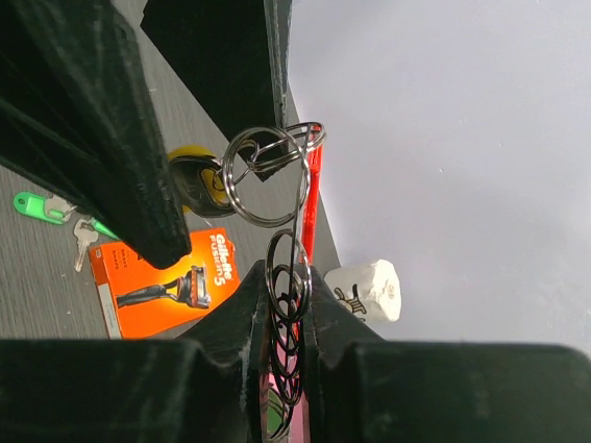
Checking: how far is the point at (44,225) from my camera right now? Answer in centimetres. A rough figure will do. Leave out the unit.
37
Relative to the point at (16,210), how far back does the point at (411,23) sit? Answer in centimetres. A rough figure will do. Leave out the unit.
37
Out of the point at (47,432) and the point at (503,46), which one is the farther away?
point at (503,46)
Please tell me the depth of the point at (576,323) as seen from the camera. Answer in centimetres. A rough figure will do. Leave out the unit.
62
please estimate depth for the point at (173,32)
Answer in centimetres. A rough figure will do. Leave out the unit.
14
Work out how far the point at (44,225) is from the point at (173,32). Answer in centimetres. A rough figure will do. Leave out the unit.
30
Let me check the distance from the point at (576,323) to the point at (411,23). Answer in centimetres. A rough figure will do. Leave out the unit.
57
